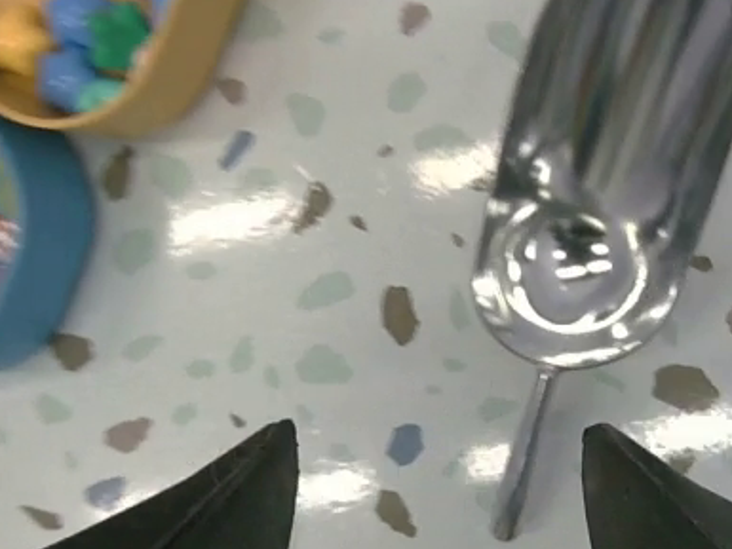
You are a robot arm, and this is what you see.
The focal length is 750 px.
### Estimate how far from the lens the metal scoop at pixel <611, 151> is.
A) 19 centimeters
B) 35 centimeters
A

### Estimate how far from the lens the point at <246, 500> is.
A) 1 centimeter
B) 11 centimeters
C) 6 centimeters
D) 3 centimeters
B

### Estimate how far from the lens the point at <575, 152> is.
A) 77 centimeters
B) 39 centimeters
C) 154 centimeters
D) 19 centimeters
D

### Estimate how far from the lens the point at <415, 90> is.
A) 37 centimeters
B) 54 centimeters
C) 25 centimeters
C

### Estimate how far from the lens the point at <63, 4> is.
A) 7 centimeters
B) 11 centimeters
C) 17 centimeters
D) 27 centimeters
D

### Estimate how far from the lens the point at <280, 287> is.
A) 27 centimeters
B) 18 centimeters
A

